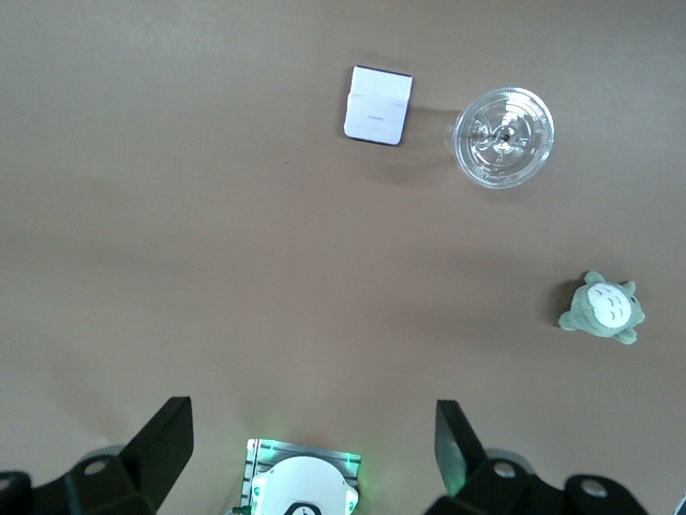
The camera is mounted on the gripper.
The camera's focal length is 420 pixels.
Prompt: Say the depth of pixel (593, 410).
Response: 0.674 m.

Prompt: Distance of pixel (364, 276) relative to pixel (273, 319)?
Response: 0.155 m.

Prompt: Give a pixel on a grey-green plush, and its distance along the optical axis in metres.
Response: (604, 309), 0.551 m

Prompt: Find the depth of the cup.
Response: 0.413 m.

